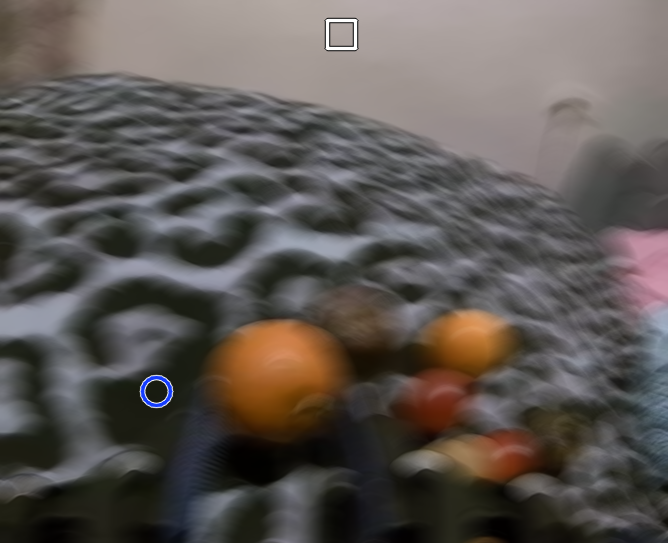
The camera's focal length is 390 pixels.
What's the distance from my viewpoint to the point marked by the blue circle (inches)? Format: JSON {"estimate_in": 5.1}
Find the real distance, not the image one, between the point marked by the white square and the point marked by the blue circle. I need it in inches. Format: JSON {"estimate_in": 41.3}
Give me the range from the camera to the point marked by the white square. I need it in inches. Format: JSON {"estimate_in": 35.9}
